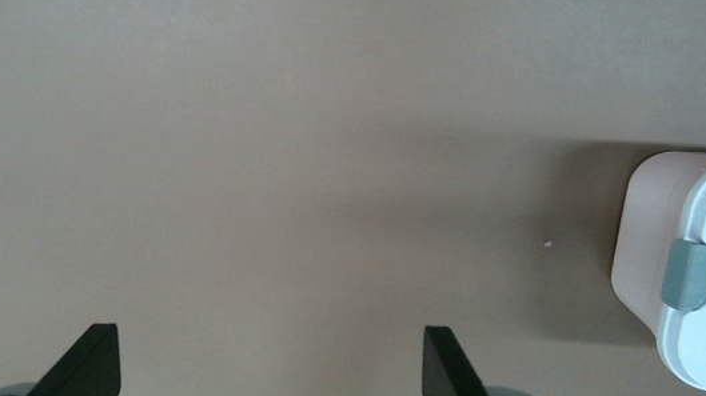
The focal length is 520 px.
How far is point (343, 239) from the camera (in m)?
0.64
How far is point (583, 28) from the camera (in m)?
0.58
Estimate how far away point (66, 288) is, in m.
0.66
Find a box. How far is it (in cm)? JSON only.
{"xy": [678, 286], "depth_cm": 47.2}
